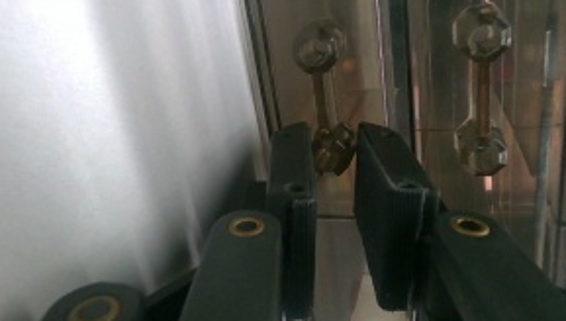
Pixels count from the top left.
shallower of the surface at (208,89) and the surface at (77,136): surface at (77,136)
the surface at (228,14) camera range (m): 0.097
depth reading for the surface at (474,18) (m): 0.075
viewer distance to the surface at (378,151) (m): 0.080
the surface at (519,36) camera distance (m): 0.075
